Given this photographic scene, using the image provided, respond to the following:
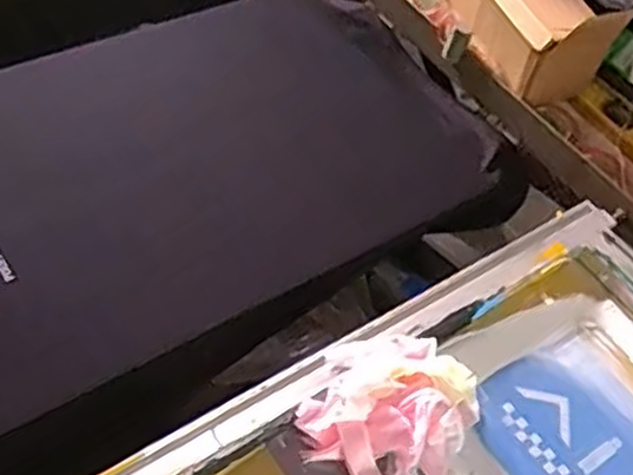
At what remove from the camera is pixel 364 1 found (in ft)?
3.729

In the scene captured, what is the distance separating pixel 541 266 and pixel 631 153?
204mm

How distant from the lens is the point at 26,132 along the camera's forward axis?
94.1 cm

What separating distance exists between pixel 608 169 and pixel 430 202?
21.1 cm

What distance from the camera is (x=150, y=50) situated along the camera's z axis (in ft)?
3.305

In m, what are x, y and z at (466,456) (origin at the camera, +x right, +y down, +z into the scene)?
(0.128, 0.188, 0.689)

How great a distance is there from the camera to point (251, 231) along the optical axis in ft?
3.032

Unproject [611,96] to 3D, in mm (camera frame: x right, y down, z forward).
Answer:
(365, -175, 1003)

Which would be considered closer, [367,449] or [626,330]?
[367,449]

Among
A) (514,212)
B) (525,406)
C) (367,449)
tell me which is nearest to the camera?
(367,449)

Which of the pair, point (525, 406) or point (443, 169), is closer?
point (525, 406)

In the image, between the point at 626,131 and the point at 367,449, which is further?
the point at 626,131

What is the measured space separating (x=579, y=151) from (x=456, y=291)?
285mm

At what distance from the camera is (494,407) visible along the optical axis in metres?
0.738

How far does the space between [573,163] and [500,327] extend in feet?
0.904

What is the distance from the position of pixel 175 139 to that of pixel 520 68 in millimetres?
418

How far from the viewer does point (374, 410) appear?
67.4 centimetres

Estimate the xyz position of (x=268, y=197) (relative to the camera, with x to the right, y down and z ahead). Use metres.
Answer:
(-0.055, -0.045, 0.930)

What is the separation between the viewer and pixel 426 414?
67.5cm

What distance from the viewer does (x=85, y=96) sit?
96.7cm

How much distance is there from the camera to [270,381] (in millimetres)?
698

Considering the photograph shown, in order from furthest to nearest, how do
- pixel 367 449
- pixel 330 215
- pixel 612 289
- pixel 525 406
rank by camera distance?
pixel 330 215
pixel 612 289
pixel 525 406
pixel 367 449

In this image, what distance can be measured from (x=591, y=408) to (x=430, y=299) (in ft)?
0.591
